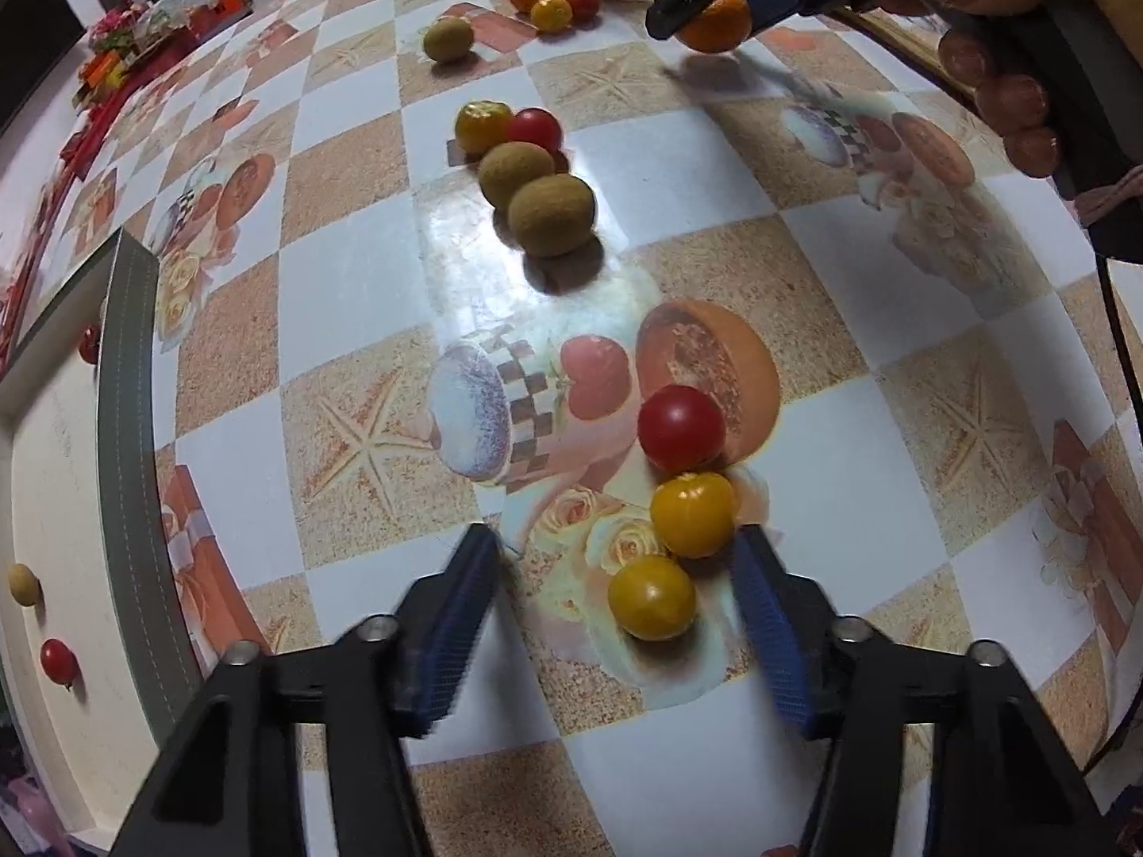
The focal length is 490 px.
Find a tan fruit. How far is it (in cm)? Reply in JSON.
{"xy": [552, 209], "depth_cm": 13.8}
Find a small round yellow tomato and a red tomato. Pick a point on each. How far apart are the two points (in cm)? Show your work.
Small round yellow tomato: pixel (694, 507), depth ≈ 11.4 cm
Red tomato: pixel (680, 420), depth ≈ 12.0 cm
Offset in the image plane ≈ 2.1 cm
Depth offset = 12.0 - 11.4 = 0.6 cm
Straight-line distance = √(offset in the image plane² + depth offset²) = √(2.1² + 0.6²) = 2.2 cm
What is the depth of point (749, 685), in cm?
11.5
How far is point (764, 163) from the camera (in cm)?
17.0
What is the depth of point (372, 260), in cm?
16.1
